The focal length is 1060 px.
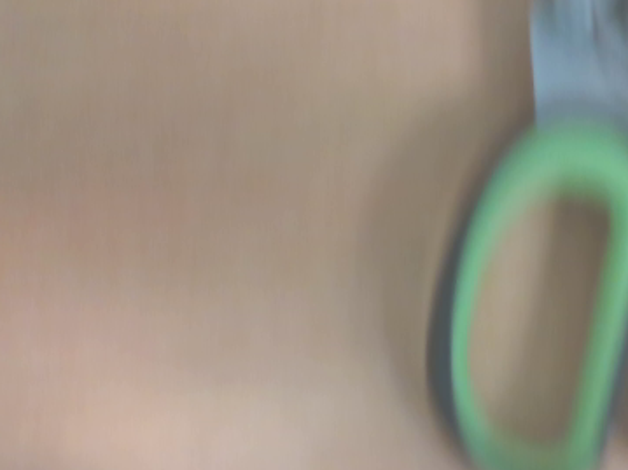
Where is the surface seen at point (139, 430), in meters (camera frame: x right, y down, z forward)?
(-0.031, 0.035, 0.192)

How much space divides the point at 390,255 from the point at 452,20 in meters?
0.046

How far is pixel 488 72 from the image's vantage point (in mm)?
197

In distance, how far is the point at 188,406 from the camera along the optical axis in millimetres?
192

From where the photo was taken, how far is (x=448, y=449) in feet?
0.618

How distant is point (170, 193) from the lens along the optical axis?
0.647 feet

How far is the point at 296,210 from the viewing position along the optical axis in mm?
196

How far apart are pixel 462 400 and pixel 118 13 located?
9.6 cm

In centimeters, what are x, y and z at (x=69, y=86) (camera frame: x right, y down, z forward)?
(-4.5, -2.7, 20.1)

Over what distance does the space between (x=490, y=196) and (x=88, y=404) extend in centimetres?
8.1

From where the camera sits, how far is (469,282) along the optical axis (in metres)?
0.185

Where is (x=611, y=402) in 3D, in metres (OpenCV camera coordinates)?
(0.052, 0.029, 0.181)

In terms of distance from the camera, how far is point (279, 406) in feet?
0.626

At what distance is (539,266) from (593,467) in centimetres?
3.7

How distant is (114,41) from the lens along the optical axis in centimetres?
20.2

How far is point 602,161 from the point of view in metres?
0.183
